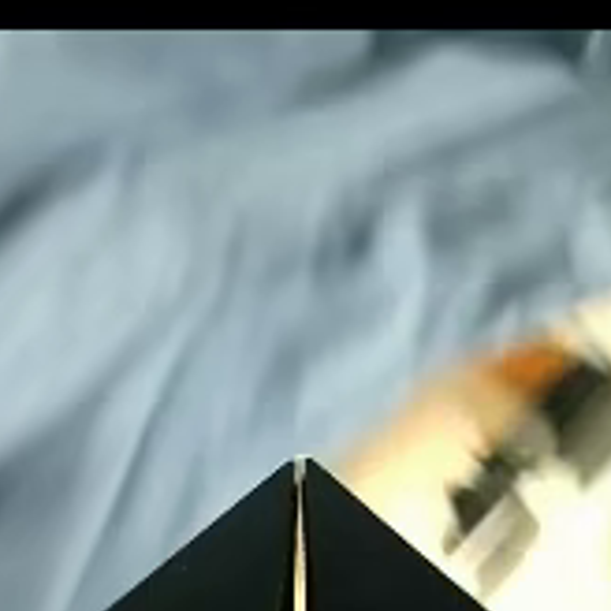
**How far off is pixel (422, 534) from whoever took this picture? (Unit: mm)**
About 376 mm.

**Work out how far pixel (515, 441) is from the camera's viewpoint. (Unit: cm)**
It's about 40.4 cm away.

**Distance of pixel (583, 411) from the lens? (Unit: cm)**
About 43.1 cm.

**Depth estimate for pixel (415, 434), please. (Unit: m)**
I'd estimate 0.353 m.

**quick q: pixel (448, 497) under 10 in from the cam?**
Nope.

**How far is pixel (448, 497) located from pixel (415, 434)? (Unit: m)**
The distance is about 0.045 m.

